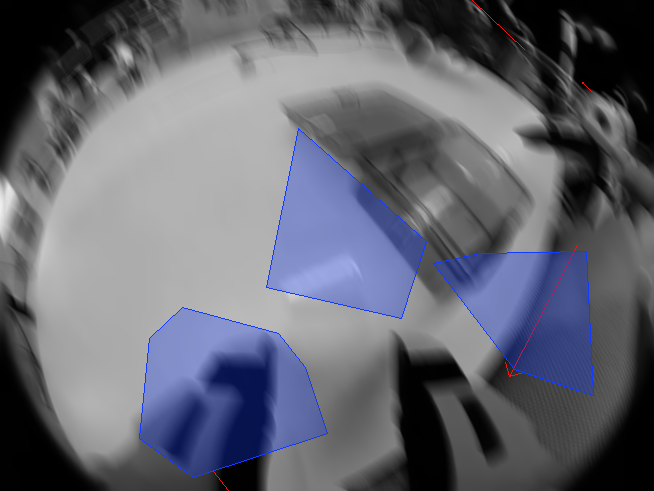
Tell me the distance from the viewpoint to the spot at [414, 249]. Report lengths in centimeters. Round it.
approx. 14 centimetres
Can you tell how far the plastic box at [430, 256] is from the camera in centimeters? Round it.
approx. 13 centimetres
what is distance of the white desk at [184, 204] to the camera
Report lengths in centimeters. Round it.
approx. 17 centimetres
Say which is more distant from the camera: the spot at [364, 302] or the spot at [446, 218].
the spot at [446, 218]
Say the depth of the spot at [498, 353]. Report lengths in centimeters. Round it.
approx. 13 centimetres
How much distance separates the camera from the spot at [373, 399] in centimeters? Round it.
approx. 11 centimetres
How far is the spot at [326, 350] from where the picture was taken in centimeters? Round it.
approx. 13 centimetres
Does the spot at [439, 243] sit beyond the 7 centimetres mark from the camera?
yes
